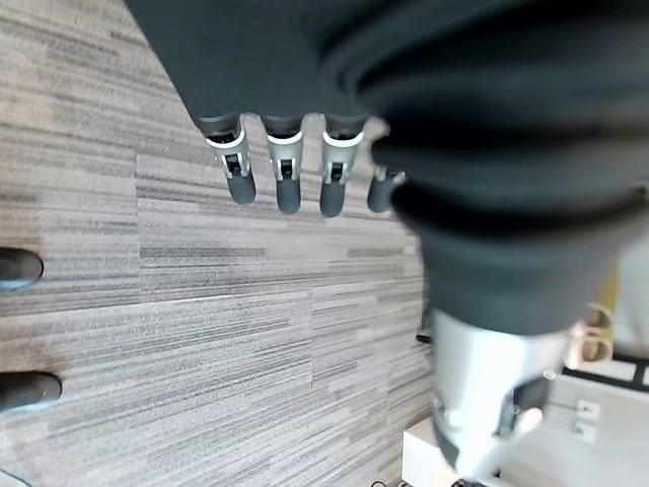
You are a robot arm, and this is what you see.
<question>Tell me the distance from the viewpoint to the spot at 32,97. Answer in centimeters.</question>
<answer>approximately 44.2 cm</answer>
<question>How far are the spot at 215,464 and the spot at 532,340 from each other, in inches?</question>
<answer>approximately 32.1 in</answer>
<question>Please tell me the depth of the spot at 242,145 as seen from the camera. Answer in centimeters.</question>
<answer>approximately 12.3 cm</answer>
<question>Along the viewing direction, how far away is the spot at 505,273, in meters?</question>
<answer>approximately 0.055 m</answer>
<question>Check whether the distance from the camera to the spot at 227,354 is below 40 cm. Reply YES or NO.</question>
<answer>NO</answer>
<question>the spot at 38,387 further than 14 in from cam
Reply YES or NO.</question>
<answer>YES</answer>
